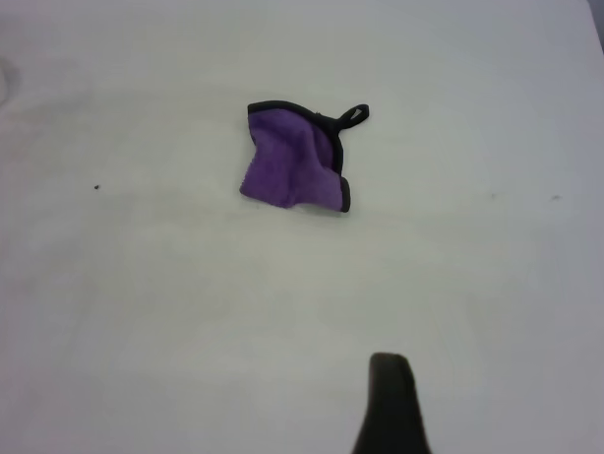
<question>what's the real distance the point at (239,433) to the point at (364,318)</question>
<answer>I get 13.6 cm.</answer>
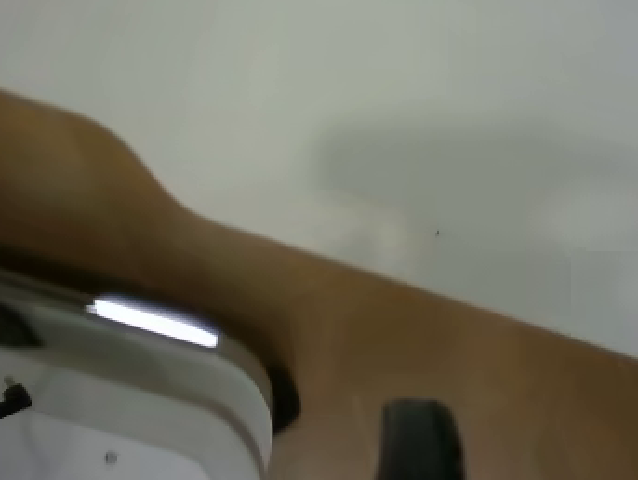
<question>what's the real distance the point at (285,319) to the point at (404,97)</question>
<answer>I get 84.8 cm.</answer>
